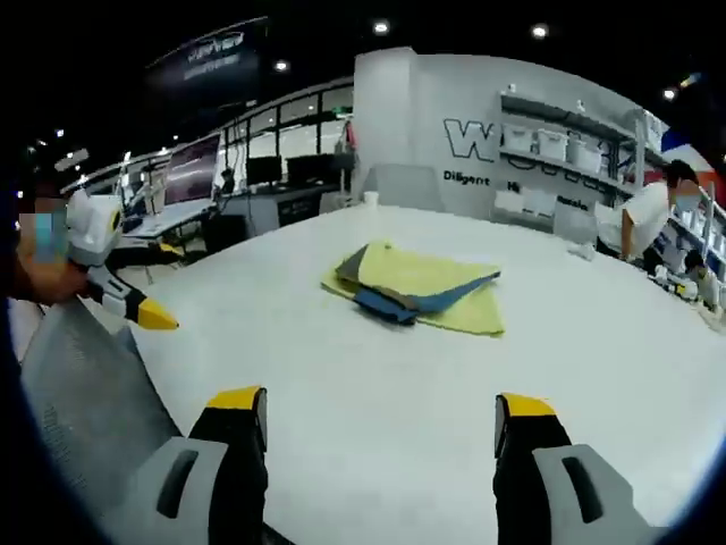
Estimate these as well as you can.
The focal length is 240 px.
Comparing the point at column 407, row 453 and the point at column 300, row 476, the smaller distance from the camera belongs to the point at column 300, row 476.
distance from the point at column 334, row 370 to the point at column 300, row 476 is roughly 14.5 cm
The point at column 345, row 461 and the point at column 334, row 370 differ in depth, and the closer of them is the point at column 345, row 461.
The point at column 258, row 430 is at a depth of 7.2 cm.
